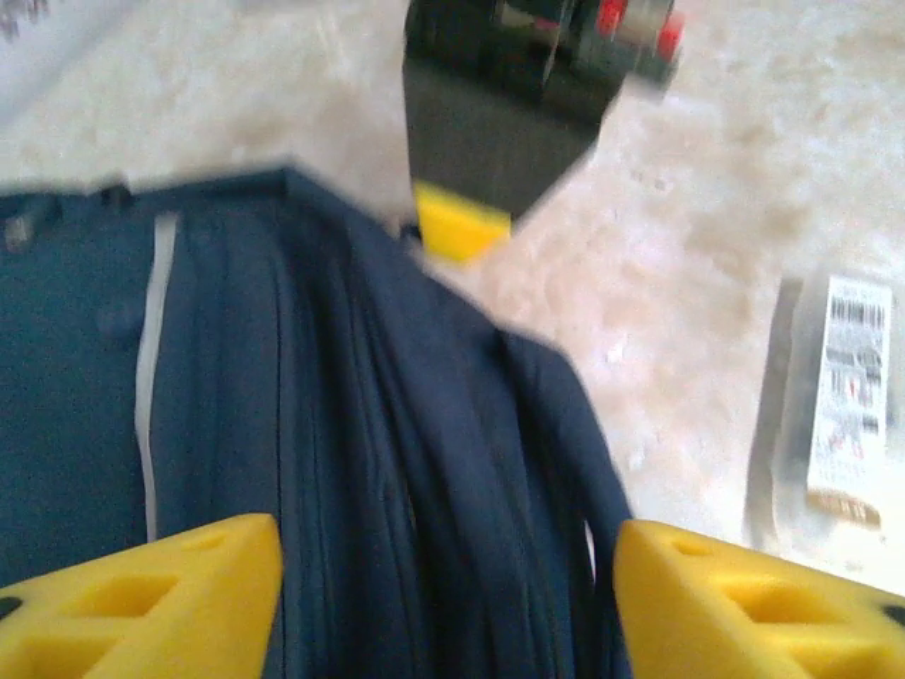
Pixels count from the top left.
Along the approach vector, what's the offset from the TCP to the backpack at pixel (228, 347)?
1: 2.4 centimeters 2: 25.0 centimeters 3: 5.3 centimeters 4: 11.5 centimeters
4: 11.5 centimeters
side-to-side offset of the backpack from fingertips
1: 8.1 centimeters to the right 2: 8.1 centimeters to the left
2: 8.1 centimeters to the left
